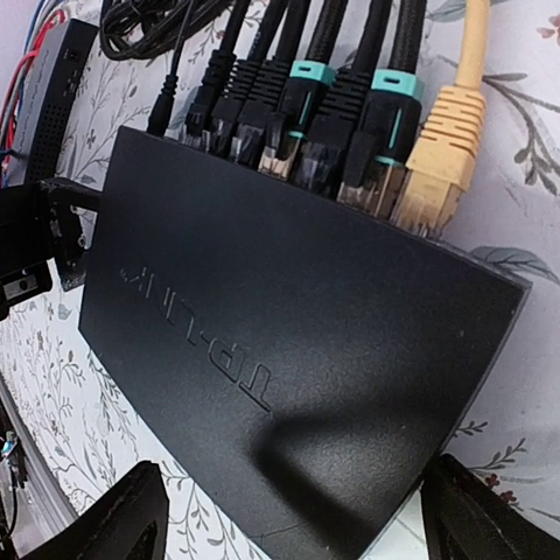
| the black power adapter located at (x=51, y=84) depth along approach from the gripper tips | 22.7 centimetres |
